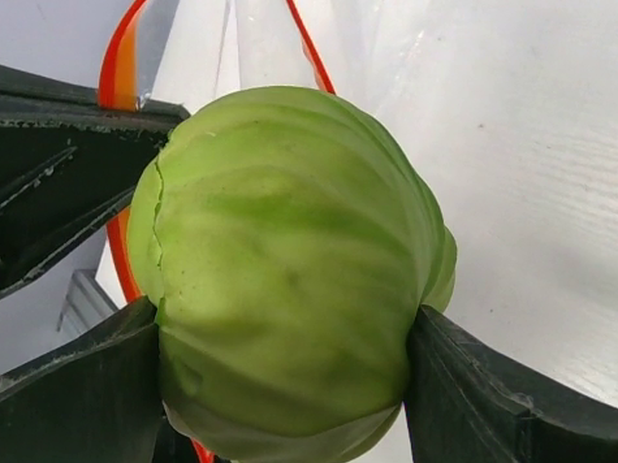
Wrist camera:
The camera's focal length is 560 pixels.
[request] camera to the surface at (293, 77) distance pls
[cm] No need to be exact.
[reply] In this image, the depth of the surface at (293, 77) is roughly 46cm.
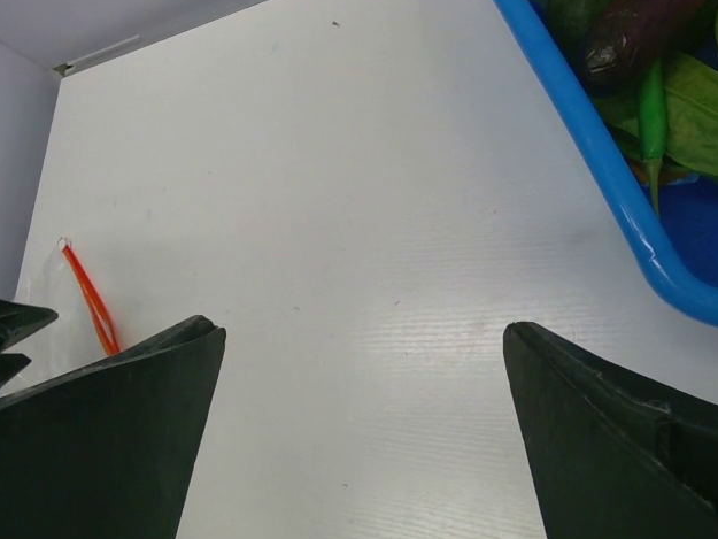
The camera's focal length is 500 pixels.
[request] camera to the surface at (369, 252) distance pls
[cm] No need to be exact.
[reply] In this image, the depth of the surface at (369, 252) is roughly 47cm.
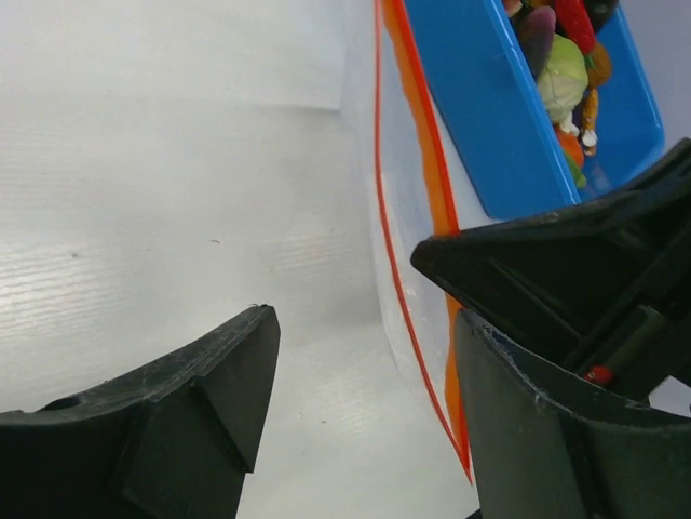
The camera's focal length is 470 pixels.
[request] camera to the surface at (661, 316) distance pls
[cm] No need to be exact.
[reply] In this image, the depth of the surface at (661, 316) is roughly 15cm.
